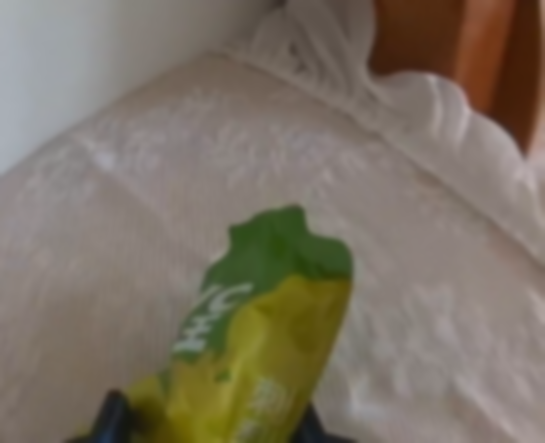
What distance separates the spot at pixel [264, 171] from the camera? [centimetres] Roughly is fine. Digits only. 19
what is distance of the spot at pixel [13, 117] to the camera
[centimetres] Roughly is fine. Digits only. 17
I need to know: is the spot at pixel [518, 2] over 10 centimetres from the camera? yes
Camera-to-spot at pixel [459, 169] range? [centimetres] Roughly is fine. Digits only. 20
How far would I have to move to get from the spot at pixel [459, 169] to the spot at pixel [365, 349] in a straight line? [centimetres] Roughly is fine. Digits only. 10
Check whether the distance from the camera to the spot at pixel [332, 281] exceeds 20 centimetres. no
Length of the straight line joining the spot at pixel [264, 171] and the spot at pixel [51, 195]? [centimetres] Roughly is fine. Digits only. 9
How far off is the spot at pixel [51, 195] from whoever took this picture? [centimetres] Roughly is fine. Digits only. 18
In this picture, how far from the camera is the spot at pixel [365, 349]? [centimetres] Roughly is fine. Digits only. 14
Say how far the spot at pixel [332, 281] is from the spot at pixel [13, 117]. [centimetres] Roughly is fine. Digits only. 16
